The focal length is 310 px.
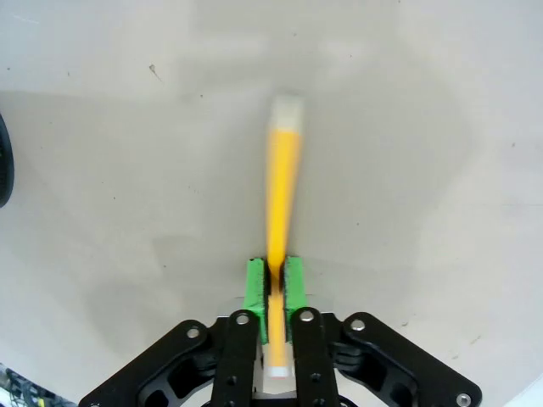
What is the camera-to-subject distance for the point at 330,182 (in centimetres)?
12.7

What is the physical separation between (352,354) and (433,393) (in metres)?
0.033

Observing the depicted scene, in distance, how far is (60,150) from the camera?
0.398 ft

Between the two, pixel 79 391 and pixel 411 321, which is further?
pixel 79 391

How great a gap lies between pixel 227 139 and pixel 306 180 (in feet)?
0.119

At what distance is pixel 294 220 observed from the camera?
0.447 feet

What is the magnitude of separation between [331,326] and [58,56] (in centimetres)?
15.8

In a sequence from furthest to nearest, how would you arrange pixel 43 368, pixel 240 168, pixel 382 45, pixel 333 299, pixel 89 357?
pixel 43 368 → pixel 89 357 → pixel 333 299 → pixel 240 168 → pixel 382 45

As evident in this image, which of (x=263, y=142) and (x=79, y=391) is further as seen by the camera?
(x=79, y=391)

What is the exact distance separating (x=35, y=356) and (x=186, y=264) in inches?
9.77

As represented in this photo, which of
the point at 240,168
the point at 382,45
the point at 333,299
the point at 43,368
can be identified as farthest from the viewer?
the point at 43,368

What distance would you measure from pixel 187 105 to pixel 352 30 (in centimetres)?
6.9

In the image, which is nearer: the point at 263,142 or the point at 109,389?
the point at 109,389

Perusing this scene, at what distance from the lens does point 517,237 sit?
0.138 m

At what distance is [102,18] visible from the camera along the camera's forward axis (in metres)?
0.093

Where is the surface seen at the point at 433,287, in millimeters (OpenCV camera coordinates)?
(92, 44, 155)

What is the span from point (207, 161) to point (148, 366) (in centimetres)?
8.1

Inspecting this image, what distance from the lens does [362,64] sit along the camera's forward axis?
103 mm

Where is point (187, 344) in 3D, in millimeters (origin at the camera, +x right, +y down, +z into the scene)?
(-27, 43, 90)

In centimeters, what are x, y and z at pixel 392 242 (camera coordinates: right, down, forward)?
(5.8, 1.6, 14.1)

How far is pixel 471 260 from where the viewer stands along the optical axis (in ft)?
0.478

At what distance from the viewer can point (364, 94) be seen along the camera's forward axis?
10.8cm

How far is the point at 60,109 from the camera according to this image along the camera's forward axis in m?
0.112
